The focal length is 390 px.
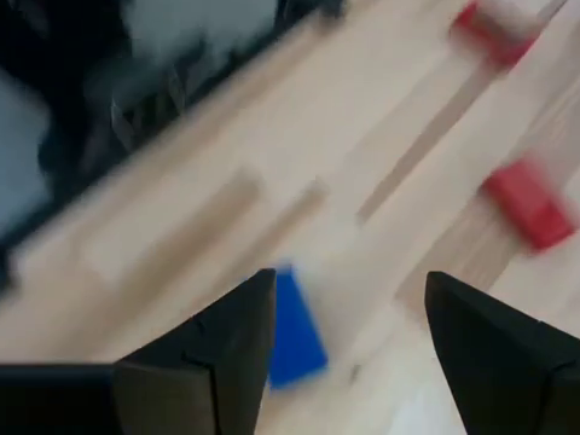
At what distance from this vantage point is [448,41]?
0.335m

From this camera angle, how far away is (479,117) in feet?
1.003

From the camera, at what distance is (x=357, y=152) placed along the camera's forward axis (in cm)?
29.0

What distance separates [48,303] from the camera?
24.7 centimetres

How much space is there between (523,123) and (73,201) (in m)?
0.344

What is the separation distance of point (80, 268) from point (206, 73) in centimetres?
15.5

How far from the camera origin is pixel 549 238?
0.252 meters

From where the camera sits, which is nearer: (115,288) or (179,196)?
(115,288)

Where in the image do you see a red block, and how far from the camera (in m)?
(529, 206), 0.260 m

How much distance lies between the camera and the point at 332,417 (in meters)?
0.225

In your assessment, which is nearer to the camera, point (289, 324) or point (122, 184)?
point (289, 324)

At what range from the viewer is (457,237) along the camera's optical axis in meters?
0.268

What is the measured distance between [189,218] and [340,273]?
0.355 feet

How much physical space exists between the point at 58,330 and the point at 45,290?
0.027m

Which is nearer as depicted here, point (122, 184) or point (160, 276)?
point (160, 276)

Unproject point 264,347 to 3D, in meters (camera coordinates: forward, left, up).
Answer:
(0.089, 0.006, -0.029)

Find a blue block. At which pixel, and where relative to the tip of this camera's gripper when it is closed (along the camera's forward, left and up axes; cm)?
(291, 329), offset (11.9, 1.6, -4.6)

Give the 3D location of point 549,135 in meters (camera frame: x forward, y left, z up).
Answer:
(0.301, -0.210, 0.066)

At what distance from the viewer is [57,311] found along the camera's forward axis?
0.245 m
